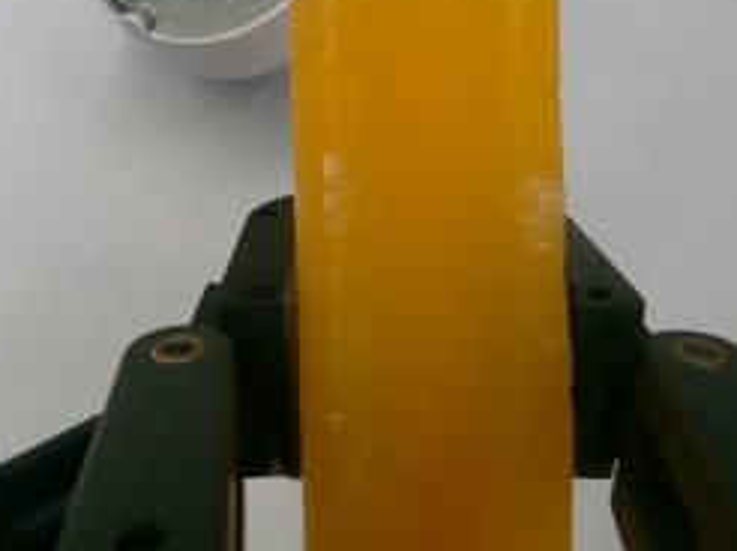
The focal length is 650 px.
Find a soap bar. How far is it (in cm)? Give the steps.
Pixel: (426, 282)
Endpoints: (299, 290), (565, 283)
Size in pixels = √((565 - 299)² + (290 - 283)²) = 266 px
True size ≈ 3.3 cm
Depth = focal length × true size / size in pixels = 650 × 3.3 / 266 = 8.1 cm
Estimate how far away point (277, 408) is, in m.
0.084
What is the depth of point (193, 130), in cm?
23.8
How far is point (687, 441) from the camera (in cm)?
6.3
